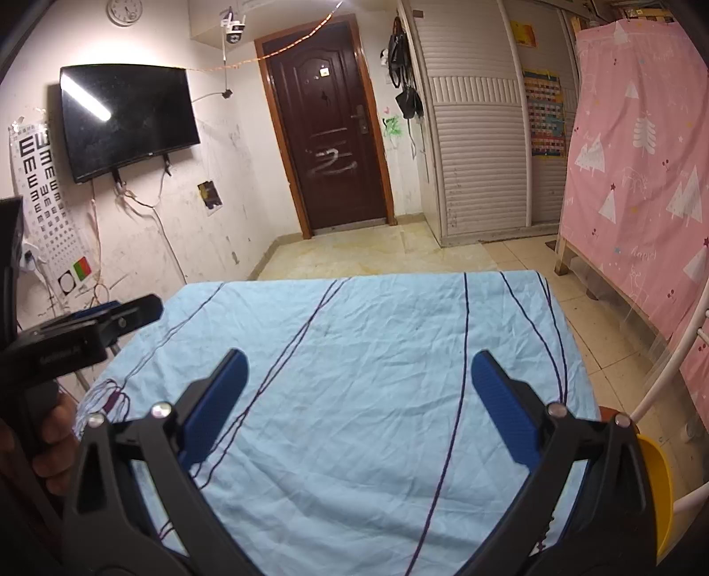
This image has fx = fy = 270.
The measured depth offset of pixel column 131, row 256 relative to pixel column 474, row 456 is 76.1 cm.
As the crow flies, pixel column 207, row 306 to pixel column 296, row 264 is 186.6 cm.
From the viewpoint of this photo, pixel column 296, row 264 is 220.2 cm away.
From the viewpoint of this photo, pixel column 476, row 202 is 177.0 cm away.
